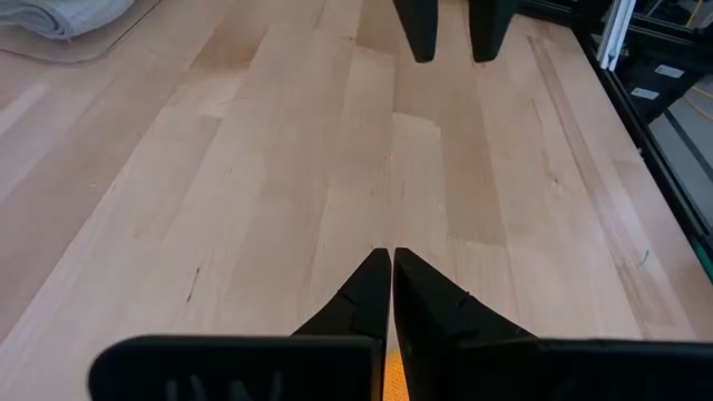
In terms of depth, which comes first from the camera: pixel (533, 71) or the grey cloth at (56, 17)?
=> grey cloth at (56, 17)
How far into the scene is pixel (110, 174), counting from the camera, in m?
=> 0.242
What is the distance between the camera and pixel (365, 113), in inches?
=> 13.2
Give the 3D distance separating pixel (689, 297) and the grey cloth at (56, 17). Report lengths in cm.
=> 55.3
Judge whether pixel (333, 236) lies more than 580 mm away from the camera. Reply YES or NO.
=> NO
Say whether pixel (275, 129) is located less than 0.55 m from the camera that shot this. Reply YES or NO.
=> YES
